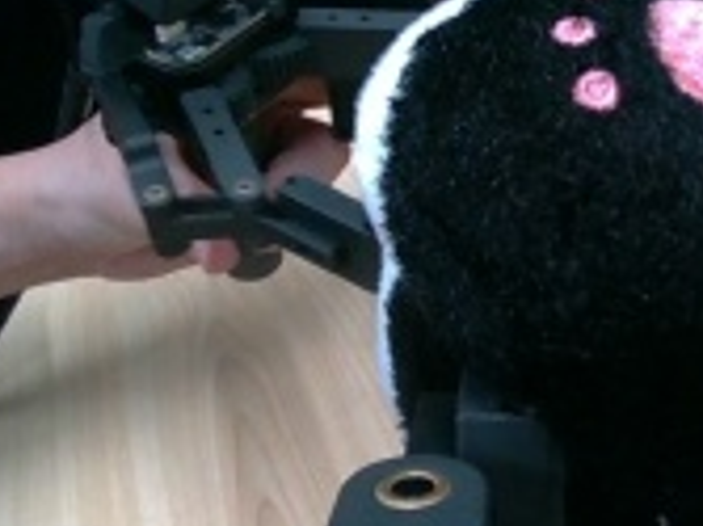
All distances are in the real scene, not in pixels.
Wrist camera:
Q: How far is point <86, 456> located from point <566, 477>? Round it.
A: Somewhere around 36 cm.
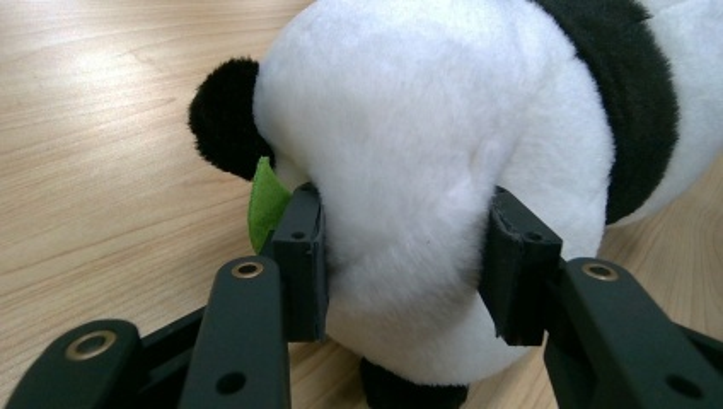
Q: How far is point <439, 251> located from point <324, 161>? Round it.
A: Somewhere around 3 cm.
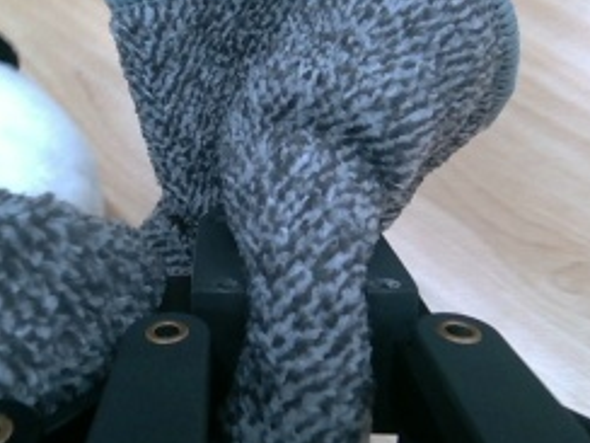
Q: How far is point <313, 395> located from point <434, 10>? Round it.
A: Somewhere around 6 cm.
